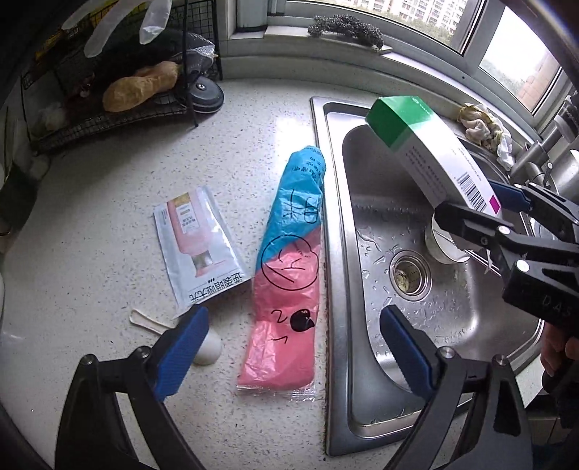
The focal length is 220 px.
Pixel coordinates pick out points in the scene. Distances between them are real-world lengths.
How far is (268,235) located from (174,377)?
109mm

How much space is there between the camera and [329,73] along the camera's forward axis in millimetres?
288

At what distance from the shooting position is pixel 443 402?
0.143 ft

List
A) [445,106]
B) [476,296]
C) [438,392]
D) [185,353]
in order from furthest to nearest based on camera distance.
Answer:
[476,296]
[445,106]
[185,353]
[438,392]

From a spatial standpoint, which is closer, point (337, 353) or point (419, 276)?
point (337, 353)

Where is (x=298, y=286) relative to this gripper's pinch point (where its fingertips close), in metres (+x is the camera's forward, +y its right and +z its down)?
(0.016, 0.004, -0.005)

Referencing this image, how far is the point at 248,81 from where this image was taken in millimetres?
291

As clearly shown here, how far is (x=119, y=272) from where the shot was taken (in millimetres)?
153

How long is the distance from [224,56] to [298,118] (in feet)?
0.61

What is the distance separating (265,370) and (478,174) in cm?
19.4

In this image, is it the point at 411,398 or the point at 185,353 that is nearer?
the point at 185,353

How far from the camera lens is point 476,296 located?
1.237 ft

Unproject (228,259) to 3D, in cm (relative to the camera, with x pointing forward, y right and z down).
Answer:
(17.0, -5.0, 1.3)

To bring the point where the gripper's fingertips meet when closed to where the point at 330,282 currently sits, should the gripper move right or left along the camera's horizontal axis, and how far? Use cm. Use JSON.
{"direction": "right", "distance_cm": 2.9}

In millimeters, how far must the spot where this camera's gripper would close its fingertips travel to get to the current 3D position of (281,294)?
15

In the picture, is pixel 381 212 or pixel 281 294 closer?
pixel 281 294

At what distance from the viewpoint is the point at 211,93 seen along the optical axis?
232mm

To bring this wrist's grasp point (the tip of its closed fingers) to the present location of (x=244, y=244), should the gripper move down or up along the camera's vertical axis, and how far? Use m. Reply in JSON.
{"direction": "up", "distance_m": 0.033}

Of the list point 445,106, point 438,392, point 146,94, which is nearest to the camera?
point 438,392

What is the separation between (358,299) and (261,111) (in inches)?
9.85

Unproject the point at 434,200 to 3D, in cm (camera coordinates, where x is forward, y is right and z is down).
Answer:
(11.3, 8.5, -2.5)

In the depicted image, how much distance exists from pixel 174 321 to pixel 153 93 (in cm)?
23.8

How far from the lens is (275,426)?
121mm

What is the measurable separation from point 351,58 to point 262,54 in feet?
0.47

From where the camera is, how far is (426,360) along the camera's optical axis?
0.07 metres

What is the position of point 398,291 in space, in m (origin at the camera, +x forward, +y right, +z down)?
(0.374, 0.197, 0.092)

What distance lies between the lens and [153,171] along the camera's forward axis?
19.9cm
